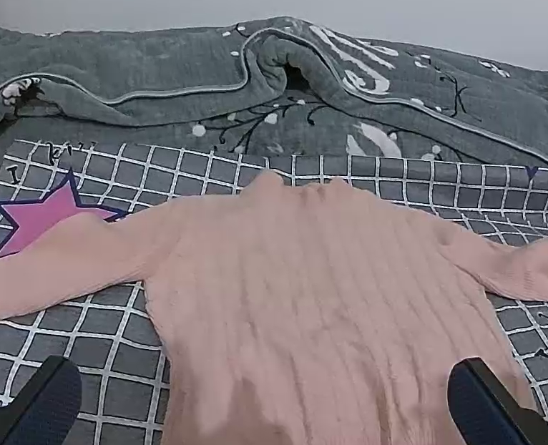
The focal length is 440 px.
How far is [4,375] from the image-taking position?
304 millimetres

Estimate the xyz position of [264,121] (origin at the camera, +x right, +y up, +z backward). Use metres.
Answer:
(-0.014, 0.151, -0.651)

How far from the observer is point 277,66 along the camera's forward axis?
0.649 meters

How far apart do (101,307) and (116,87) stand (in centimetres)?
39.0

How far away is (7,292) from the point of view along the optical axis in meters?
0.372

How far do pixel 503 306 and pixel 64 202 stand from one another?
1.808 feet

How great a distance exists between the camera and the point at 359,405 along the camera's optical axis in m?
0.318

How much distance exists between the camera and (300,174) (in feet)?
2.128

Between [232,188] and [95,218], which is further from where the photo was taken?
[232,188]

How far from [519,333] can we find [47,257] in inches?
19.89

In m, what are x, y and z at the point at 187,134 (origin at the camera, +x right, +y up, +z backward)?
(-0.129, 0.132, -0.643)

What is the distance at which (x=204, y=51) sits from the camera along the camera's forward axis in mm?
691

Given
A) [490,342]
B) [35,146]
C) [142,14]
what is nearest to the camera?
[490,342]

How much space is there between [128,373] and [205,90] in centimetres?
45.5

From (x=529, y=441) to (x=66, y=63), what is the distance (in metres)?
0.773

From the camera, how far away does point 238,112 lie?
2.158ft

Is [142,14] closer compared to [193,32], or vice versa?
[193,32]

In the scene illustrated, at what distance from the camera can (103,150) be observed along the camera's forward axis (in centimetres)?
58.5

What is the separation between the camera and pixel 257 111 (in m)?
0.657

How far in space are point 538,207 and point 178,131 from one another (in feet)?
1.933

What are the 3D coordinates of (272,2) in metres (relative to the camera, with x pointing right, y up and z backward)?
(-0.001, 0.507, -0.926)

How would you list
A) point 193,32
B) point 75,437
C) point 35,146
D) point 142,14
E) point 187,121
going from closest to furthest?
point 75,437 → point 35,146 → point 187,121 → point 193,32 → point 142,14
